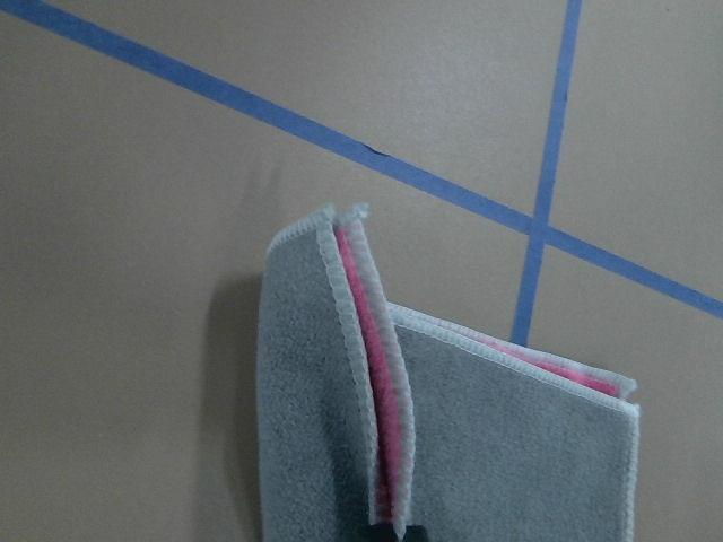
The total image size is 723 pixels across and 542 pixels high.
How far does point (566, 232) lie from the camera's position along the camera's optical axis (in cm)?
27.8

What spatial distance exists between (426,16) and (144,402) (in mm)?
223

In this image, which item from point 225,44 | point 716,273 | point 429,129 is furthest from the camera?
point 716,273

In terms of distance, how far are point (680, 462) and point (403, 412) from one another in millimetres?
195

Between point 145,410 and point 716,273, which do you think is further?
point 716,273

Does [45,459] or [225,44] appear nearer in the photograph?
[45,459]

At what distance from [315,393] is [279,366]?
0.017 m

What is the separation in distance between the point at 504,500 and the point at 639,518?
0.095m

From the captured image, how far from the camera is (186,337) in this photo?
0.658ft

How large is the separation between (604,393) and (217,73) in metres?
0.227

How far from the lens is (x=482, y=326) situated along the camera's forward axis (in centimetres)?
24.8

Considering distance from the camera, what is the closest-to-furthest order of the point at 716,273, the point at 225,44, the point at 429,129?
the point at 225,44 < the point at 429,129 < the point at 716,273

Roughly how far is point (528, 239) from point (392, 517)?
0.502 feet

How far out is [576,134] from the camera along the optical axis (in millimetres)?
292

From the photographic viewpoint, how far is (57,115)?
0.195 m

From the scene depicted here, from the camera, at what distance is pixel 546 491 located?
0.766 feet

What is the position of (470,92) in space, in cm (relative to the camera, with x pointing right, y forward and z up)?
(5.6, 26.9, 9.3)

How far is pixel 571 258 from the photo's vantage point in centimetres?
27.7

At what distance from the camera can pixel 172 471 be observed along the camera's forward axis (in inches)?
7.53

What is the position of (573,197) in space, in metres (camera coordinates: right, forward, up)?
(0.115, 0.284, 0.041)

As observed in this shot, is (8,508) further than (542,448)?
No

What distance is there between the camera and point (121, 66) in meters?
0.206

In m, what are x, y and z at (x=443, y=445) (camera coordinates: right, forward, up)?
(0.034, 0.216, -0.071)
